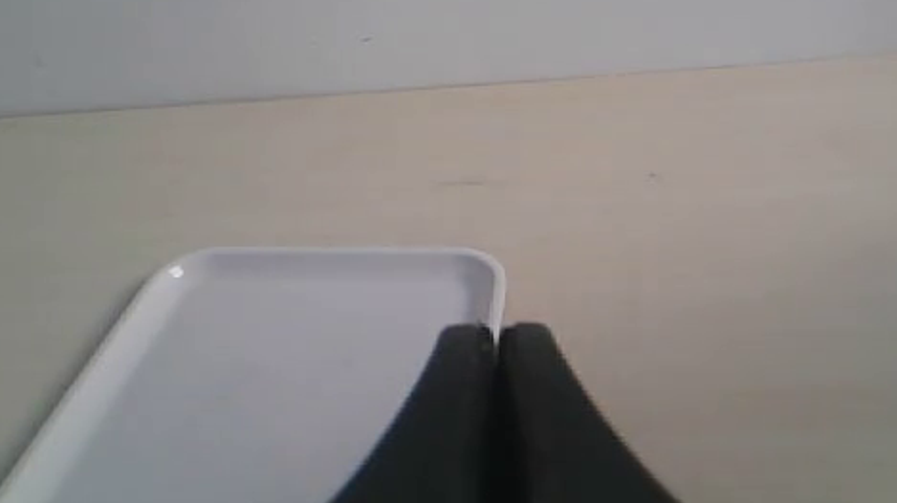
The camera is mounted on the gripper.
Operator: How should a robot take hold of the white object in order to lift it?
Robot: It should grasp the raised rim firmly and keep the object level while lifting.
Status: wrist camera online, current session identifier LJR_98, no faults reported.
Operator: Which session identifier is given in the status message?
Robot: LJR_98
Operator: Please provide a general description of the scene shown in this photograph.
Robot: A shallow white tray with rounded corners and a raised rim lies on a light wooden surface, partly cut off by the edge of the view. The dark fingers of a gripper extend into the view from below, and a plain pale surface is visible in the background.
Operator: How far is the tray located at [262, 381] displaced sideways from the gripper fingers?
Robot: left: 0.104m
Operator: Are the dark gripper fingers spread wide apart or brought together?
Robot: The gripper fingers are brought together, so the gripper appears closed or almost closed.
